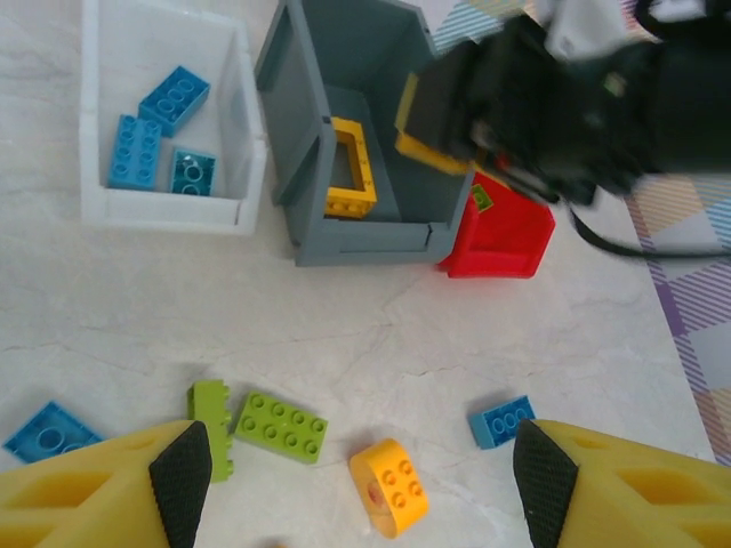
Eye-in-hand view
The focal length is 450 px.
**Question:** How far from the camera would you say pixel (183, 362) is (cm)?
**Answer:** 32.3 centimeters.

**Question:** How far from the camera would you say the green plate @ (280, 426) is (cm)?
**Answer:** 31.9 centimeters.

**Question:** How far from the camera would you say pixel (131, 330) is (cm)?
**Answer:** 31.6 centimeters.

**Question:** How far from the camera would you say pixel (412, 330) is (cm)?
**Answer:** 43.1 centimeters.

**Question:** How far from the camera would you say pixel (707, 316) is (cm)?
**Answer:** 67.1 centimeters.

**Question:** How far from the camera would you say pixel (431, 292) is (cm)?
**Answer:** 46.0 centimeters.

